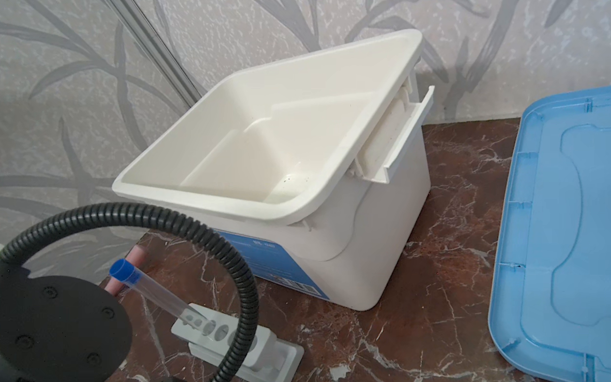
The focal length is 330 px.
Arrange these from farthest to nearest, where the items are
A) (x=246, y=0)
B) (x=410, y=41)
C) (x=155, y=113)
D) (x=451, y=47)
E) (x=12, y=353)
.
(x=155, y=113) → (x=246, y=0) → (x=451, y=47) → (x=410, y=41) → (x=12, y=353)

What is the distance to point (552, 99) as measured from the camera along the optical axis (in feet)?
1.273

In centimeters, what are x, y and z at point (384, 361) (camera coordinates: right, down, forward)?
(7.4, 14.9, 28.4)

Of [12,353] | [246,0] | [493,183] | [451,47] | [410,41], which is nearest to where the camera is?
[12,353]

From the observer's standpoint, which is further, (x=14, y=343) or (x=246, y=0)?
(x=246, y=0)

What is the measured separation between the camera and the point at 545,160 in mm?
341

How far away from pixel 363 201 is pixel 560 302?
0.182 metres

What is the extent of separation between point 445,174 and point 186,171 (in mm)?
350

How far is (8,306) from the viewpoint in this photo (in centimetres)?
15.4

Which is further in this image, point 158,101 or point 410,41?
point 158,101

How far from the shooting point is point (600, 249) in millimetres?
251

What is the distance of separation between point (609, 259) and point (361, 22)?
1.406 ft

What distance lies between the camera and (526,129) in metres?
0.384

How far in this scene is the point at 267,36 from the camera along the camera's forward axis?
0.628 metres

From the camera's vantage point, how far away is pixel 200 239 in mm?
163

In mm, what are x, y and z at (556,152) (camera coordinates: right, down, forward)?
(282, -40, 341)

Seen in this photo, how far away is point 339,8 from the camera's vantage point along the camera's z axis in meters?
0.518

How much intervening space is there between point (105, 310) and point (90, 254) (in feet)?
2.086

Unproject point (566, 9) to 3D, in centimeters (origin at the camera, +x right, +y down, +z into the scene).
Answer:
(29.8, -19.2, 36.0)

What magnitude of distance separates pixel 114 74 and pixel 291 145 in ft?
1.485

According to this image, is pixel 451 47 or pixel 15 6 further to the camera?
pixel 15 6

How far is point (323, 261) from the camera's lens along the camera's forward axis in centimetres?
26.9

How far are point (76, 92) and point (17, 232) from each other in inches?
10.41
